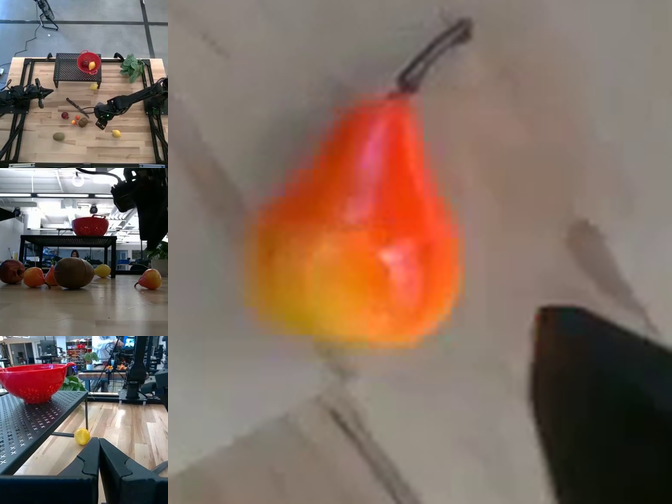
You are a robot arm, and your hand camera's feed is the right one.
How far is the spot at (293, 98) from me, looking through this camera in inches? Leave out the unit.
6.9
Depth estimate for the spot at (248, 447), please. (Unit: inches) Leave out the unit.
7.6
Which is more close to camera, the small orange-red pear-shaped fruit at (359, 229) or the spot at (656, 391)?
spot at (656, 391)
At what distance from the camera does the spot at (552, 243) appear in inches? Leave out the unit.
7.0
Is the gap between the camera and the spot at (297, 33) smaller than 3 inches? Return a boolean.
False
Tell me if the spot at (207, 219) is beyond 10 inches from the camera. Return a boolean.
False
